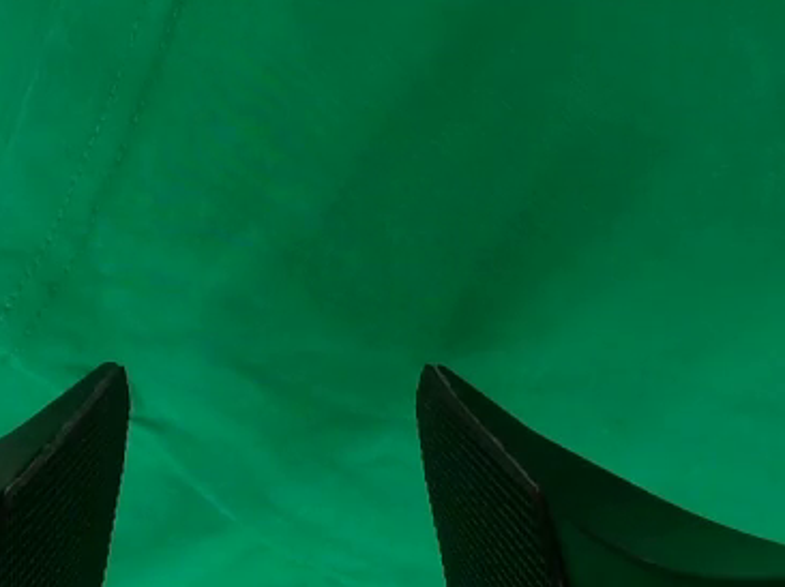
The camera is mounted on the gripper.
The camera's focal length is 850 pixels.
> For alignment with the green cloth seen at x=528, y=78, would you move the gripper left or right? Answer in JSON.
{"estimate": "right"}
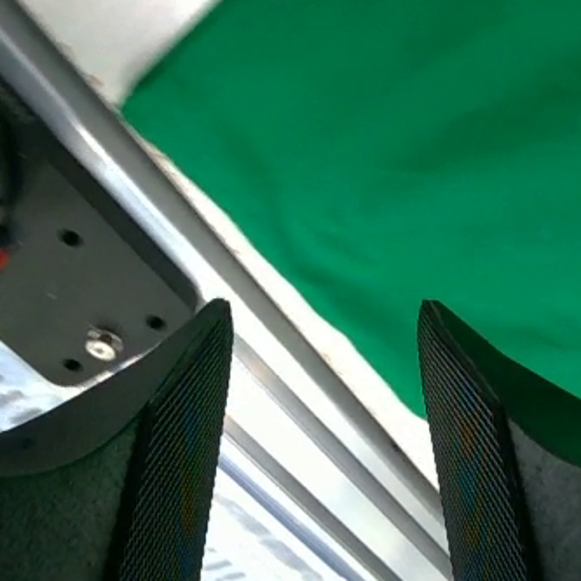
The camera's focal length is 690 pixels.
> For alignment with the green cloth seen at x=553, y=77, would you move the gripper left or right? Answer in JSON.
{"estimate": "right"}
